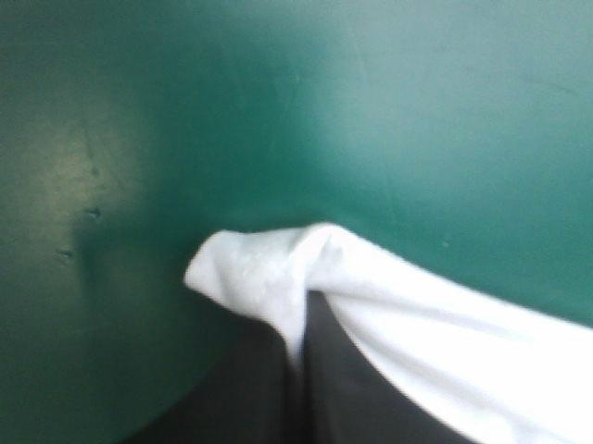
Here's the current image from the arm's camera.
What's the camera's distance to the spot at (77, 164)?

10.8 cm.

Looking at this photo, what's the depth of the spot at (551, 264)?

12.1 cm.

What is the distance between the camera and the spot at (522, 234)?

11.8 cm.

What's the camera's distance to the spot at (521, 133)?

11.0 cm.

